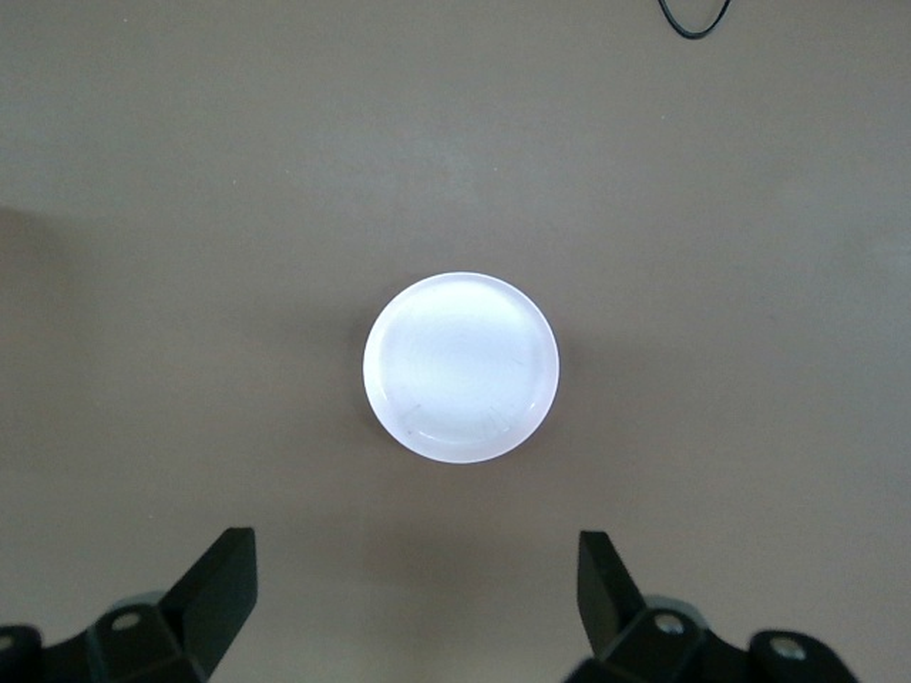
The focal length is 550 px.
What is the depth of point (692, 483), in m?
0.559
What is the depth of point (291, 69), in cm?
49.0
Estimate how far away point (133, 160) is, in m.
0.502
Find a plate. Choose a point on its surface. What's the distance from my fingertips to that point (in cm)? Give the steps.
Where the fingertips would meet: pixel (422, 544), depth ≈ 16.4 cm
Plate: pixel (460, 355), depth ≈ 52.6 cm
Forward = object depth - fingertip depth = 52.6 - 16.4 = 36.2 cm
Right of the fingertips ≈ 1.2 cm
Down from the fingertips ≈ -4.9 cm
Total distance = sqrt(forward^2 + right^2 + down^2) = sqrt(36.2^2 + 1.2^2 + (-4.9)^2) = 36.5 cm
